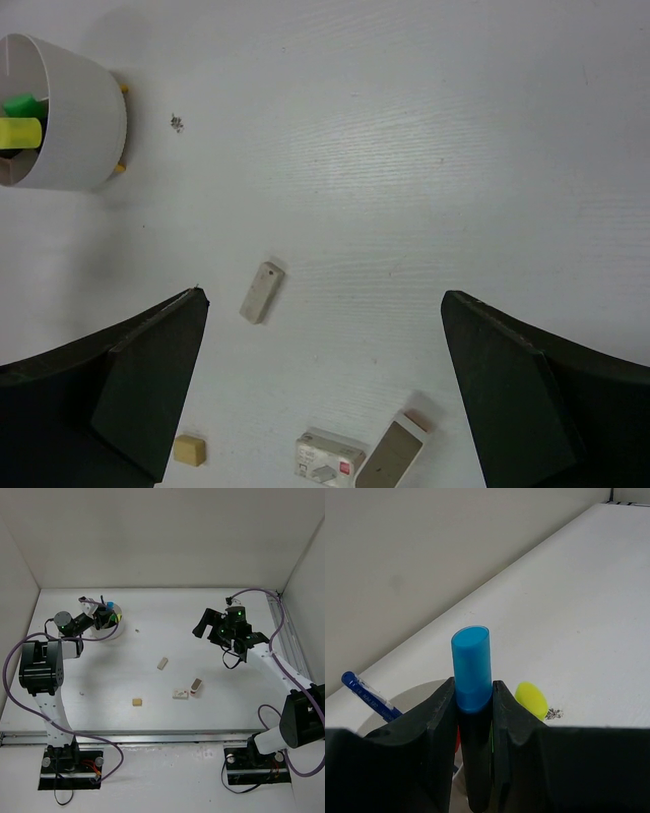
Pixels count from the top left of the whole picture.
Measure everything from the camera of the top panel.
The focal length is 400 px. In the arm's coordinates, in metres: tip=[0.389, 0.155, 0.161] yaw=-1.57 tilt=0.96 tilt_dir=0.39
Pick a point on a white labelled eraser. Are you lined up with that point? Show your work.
White labelled eraser: at (330, 458)
Where the gripper would land, going straight down: (429, 271)
Gap right in the picture ≈ -0.075 m
Gap up in the picture ≈ -0.146 m
Picture right, in the arm's axes = (cos(yaw), sin(yaw)) = (cos(-1.57), sin(-1.57)) = (0.001, -1.000)
Picture up, in the arm's axes = (-sin(yaw), cos(yaw)) = (1.000, 0.001)
Move = gap right × picture right + gap up × picture up = -0.075 × (0.001, -1.000) + (-0.146) × (1.000, 0.001) = (-0.146, 0.075) m
Goal = tip + move = (0.389, 0.155) + (-0.146, 0.075) = (0.243, 0.230) m
Length of the move = √((-0.146)² + 0.075²) = 0.164 m
Lined up (within 0.02 m)? 0.164 ≥ 0.02, so no
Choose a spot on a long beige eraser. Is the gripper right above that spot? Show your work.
Long beige eraser: at (261, 292)
Where the gripper would land, going straight down: (429, 271)
Gap right in the picture ≈ -0.142 m
Gap up in the picture ≈ -0.020 m
Picture right, in the arm's axes = (cos(yaw), sin(yaw)) = (cos(-1.57), sin(-1.57)) = (0.001, -1.000)
Picture up, in the arm's axes = (-sin(yaw), cos(yaw)) = (1.000, 0.001)
Move = gap right × picture right + gap up × picture up = -0.142 × (0.001, -1.000) + (-0.020) × (1.000, 0.001) = (-0.020, 0.142) m
Goal = tip + move = (0.389, 0.155) + (-0.020, 0.142) = (0.369, 0.297) m
Length of the move = √((-0.020)² + 0.142²) = 0.143 m
Lined up (within 0.02 m)? 0.143 ≥ 0.02, so no
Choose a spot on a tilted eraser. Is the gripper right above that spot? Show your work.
Tilted eraser: at (391, 454)
Where the gripper would land, going straight down: (429, 271)
Gap right in the picture ≈ -0.018 m
Gap up in the picture ≈ -0.121 m
Picture right, in the arm's axes = (cos(yaw), sin(yaw)) = (cos(-1.57), sin(-1.57)) = (0.001, -1.000)
Picture up, in the arm's axes = (-sin(yaw), cos(yaw)) = (1.000, 0.001)
Move = gap right × picture right + gap up × picture up = -0.018 × (0.001, -1.000) + (-0.121) × (1.000, 0.001) = (-0.121, 0.018) m
Goal = tip + move = (0.389, 0.155) + (-0.121, 0.018) = (0.268, 0.173) m
Length of the move = √((-0.121)² + 0.018²) = 0.122 m
Lined up (within 0.02 m)? 0.122 ≥ 0.02, so no
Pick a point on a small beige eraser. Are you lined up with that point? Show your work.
Small beige eraser: at (189, 449)
Where the gripper would land, going straight down: (429, 271)
Gap right in the picture ≈ -0.234 m
Gap up in the picture ≈ -0.181 m
Picture right, in the arm's axes = (cos(yaw), sin(yaw)) = (cos(-1.57), sin(-1.57)) = (0.001, -1.000)
Picture up, in the arm's axes = (-sin(yaw), cos(yaw)) = (1.000, 0.001)
Move = gap right × picture right + gap up × picture up = -0.234 × (0.001, -1.000) + (-0.181) × (1.000, 0.001) = (-0.181, 0.234) m
Goal = tip + move = (0.389, 0.155) + (-0.181, 0.234) = (0.208, 0.389) m
Length of the move = √((-0.181)² + 0.234²) = 0.296 m
Lined up (within 0.02 m)? 0.296 ≥ 0.02, so no
